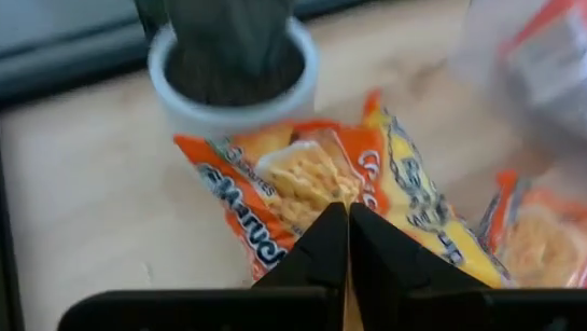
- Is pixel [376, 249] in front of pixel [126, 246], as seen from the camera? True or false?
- true
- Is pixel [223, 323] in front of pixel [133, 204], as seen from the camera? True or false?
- true
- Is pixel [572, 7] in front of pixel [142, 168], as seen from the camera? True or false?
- true
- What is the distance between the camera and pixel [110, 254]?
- about 23.6cm
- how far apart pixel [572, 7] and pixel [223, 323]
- about 25.1cm
